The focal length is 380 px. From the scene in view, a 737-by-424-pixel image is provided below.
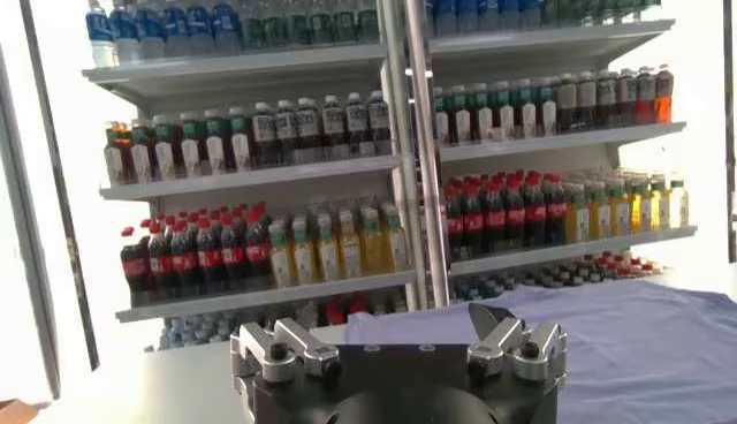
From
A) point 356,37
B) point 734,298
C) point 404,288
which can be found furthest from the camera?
point 404,288

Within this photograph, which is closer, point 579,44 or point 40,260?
point 579,44

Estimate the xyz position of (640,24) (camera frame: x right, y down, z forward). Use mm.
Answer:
(899, -637, 1242)

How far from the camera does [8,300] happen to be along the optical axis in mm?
1679

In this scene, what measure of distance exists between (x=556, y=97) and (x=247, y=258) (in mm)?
1110

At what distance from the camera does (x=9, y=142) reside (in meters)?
1.541

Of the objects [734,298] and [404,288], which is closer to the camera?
[734,298]

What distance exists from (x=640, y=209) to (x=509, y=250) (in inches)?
18.38

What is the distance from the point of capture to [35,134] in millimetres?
1599

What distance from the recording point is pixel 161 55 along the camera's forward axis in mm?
1123

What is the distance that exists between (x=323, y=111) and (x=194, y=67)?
0.394 m

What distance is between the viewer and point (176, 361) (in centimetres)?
57.0

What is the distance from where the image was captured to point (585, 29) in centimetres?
120.9

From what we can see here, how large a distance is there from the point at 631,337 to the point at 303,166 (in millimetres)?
877

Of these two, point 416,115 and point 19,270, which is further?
point 19,270

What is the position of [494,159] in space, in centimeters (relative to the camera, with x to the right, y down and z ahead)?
(50.3, -23.3, 151.6)

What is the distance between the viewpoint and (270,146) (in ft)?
3.748

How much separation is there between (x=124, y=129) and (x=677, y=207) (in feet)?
5.813

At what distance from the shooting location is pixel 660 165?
4.549 ft

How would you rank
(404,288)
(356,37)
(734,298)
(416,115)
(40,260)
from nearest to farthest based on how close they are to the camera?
(734,298)
(416,115)
(356,37)
(404,288)
(40,260)

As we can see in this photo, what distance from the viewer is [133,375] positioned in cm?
54.2

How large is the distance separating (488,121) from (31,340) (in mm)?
2148

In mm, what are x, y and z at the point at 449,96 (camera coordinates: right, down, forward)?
(256, -384, 1198)
